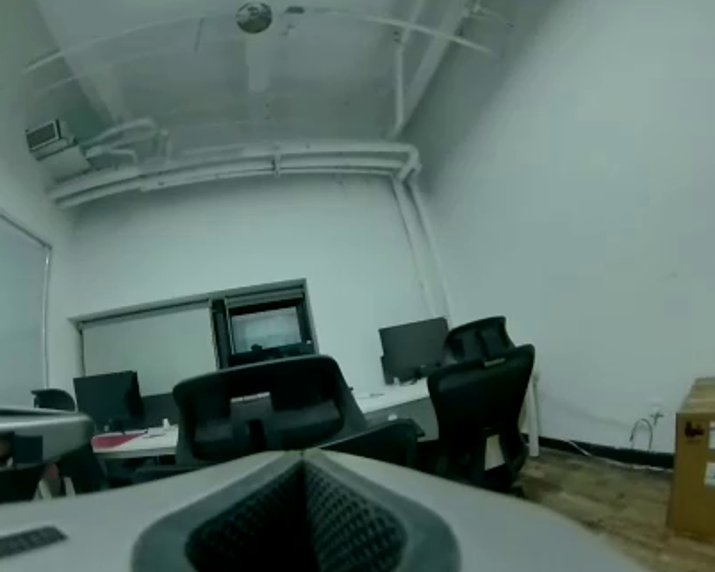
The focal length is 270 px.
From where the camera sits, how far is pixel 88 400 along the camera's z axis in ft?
4.559

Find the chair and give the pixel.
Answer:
(261,400)

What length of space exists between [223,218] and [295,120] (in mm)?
1489

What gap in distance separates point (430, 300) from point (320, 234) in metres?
1.274

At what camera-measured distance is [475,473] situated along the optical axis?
1122 millimetres

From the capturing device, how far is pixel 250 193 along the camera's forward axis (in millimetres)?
2594

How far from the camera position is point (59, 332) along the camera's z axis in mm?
1496

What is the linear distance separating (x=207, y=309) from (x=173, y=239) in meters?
0.777

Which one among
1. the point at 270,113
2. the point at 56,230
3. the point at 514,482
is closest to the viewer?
the point at 514,482

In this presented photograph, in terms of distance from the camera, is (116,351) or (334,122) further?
(334,122)

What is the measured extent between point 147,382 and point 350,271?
219.6cm

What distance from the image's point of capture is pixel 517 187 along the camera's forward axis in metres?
2.072

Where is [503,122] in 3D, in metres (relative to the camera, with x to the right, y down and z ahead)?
(1.244, -1.357, 2.053)

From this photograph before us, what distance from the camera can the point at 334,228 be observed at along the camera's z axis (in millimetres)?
2723

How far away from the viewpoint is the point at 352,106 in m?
2.991

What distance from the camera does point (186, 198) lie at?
2.378 metres

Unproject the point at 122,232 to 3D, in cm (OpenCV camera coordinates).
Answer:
(-230.7, -62.1, 207.2)

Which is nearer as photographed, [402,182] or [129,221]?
[129,221]
